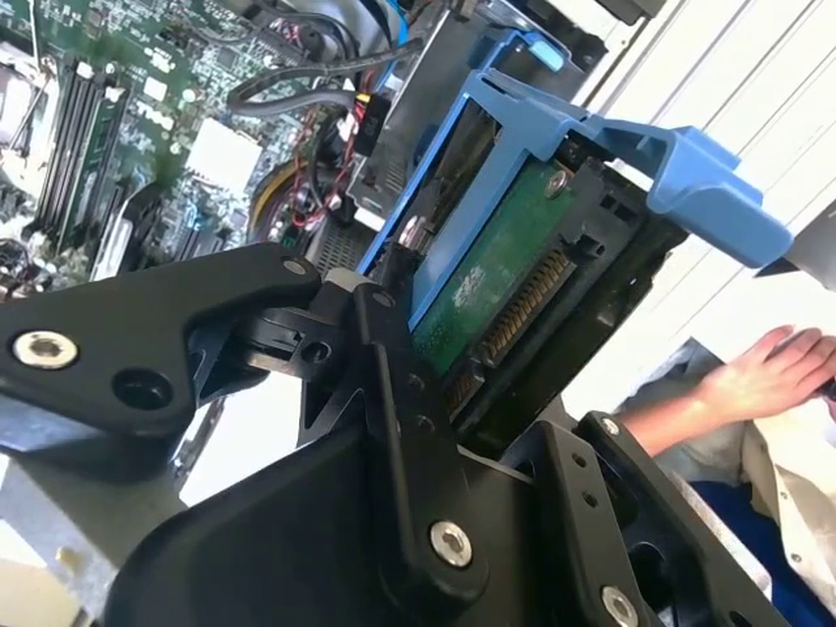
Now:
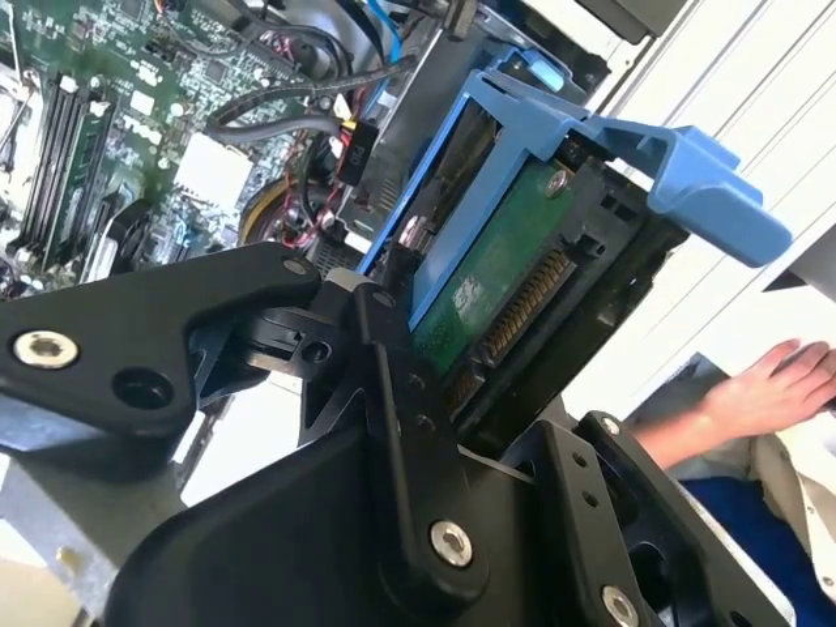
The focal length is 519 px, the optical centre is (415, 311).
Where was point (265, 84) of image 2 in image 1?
[276, 68]
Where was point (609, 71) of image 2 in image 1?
[606, 50]
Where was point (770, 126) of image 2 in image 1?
[761, 112]
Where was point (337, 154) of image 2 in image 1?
[345, 137]
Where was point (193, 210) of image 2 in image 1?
[204, 195]
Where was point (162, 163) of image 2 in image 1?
[174, 149]
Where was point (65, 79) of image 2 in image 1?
[82, 65]
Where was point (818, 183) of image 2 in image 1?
[808, 168]
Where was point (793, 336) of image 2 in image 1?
[786, 322]
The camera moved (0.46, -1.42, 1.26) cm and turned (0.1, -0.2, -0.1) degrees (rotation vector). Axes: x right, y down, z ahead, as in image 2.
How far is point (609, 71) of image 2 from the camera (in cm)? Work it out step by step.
Match in image 1: (606, 50)
Lens distortion: small
Without the rotation = (606, 50) rotated by (-0.1, 0.2, 0.1) degrees = (608, 51)
Disparity in y = 51 - 71 = -20 px
Pixels from centre = 51 - 311 = -260 px
Depth = (focal length * move down - pixels from centre * move ahead) / disparity = (519 * (-1.42) - (-260) * 1.26) / (-20) = (-736.98 - (-327.6)) / (-20) = -409.38 / (-20) = 20.5 cm
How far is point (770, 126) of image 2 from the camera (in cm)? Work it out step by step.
Match in image 1: (761, 112)
Lens distortion: small
Without the rotation = (761, 112) rotated by (-0.1, 0.2, 0.1) degrees = (764, 113)
Disparity in y = 113 - 126 = -13 px
Pixels from centre = 113 - 311 = -198 px
Depth = (focal length * move down - pixels from centre * move ahead) / disparity = (519 * (-1.42) - (-198) * 1.26) / (-13) = (-736.98 - (-249.48)) / (-13) = -487.5 / (-13) = 37.5 cm
